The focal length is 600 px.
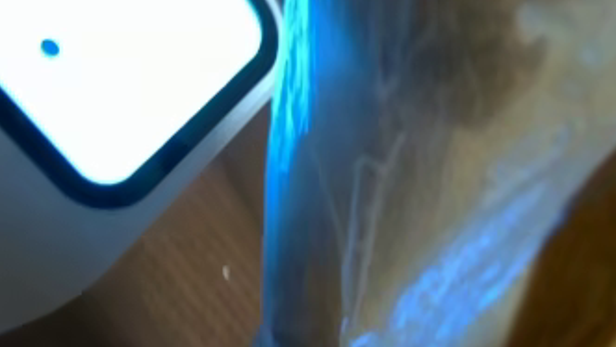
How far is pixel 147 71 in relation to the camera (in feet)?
0.517

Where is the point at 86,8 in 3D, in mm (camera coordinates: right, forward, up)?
(-51, 148, 38)

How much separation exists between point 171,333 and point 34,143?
0.374ft

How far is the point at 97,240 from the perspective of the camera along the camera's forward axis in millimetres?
147

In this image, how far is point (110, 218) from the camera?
0.487 feet

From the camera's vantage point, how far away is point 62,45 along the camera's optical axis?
14.4 cm

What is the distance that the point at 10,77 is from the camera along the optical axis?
136 mm

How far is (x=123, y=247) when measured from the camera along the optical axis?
152mm

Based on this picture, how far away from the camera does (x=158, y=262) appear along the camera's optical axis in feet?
0.773

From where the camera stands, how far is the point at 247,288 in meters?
0.271

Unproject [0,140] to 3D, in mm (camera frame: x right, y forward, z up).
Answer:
(-64, 135, 7)

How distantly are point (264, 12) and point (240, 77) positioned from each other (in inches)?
0.85

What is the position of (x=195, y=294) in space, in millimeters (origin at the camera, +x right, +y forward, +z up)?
(-44, 246, -49)

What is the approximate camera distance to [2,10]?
0.136 meters
